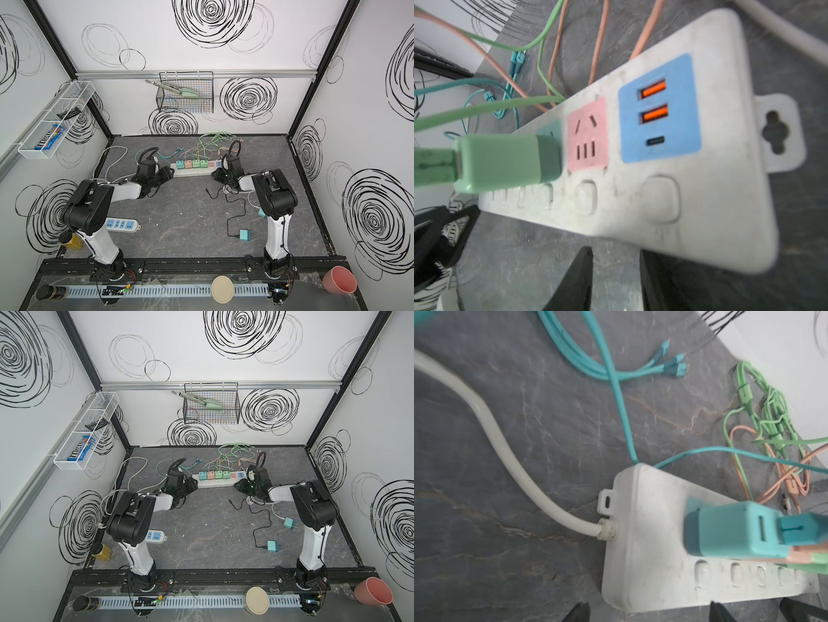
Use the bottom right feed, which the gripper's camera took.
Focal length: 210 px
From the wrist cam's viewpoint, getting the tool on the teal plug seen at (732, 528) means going up.
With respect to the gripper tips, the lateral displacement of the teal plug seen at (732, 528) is 4 cm to the right.
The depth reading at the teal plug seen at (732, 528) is 11 cm.
